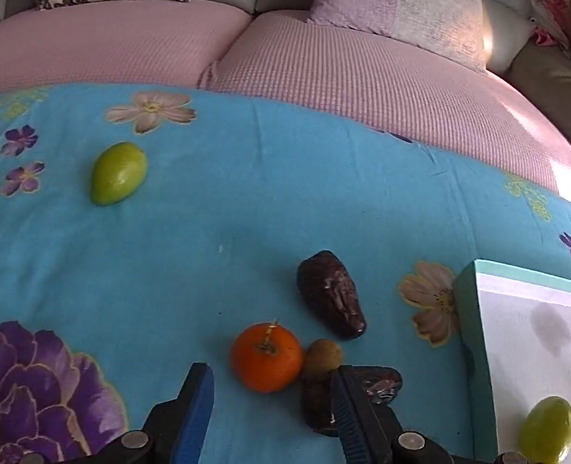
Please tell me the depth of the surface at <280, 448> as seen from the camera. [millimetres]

153 millimetres

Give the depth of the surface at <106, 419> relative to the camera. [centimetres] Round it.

14 centimetres

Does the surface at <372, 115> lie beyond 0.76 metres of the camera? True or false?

False

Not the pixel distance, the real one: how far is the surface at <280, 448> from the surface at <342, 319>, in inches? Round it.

3 inches

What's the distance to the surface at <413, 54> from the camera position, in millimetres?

587 millimetres

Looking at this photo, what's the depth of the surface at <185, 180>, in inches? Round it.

10 inches

